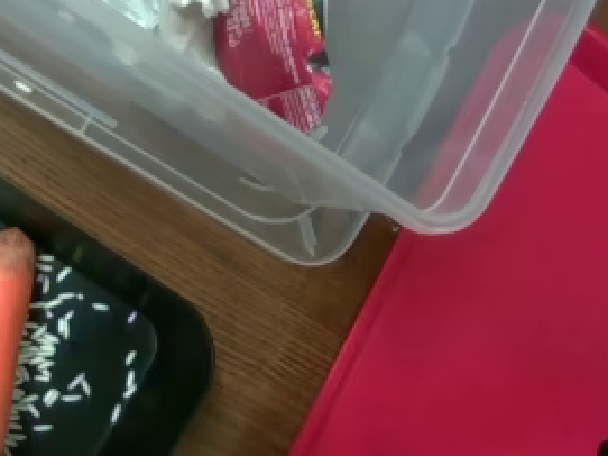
Could you estimate how far the surface at x=59, y=335 is from the camera, in centimeters? Roughly is fine. Answer: 26 centimeters.
Quick one: the surface at x=573, y=162 or the surface at x=232, y=353, which is farther out from the camera? Answer: The surface at x=573, y=162.
Could you figure out which of the surface at x=45, y=400 and the surface at x=577, y=90 is farther away? Answer: The surface at x=577, y=90.
For this image, determine the depth of the surface at x=288, y=61. Report lengths in centimeters. Roughly is fine. Answer: 25 centimeters.
Tell me the distance from the camera to the surface at x=467, y=102. Report lengths in centimeters. Roughly is fine. Answer: 28 centimeters.
